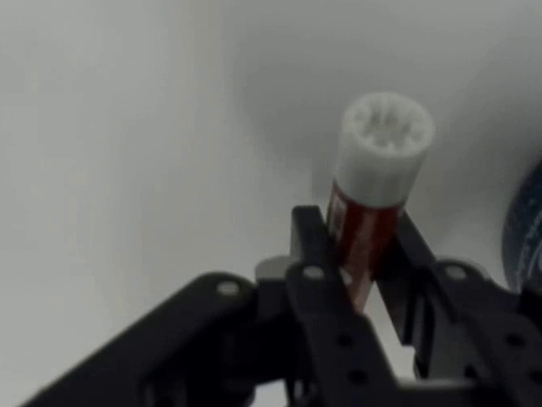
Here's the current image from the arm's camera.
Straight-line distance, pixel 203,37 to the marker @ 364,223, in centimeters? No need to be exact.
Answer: That's roughly 8cm.
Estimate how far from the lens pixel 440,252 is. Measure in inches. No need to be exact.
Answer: I'd say 9in.
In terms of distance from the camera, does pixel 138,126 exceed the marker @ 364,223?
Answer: yep
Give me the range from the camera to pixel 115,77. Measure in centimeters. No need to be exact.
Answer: Estimated at 18cm.
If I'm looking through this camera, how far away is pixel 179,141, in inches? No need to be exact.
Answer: Estimated at 8in.
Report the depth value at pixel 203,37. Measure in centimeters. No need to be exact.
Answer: Roughly 18cm.
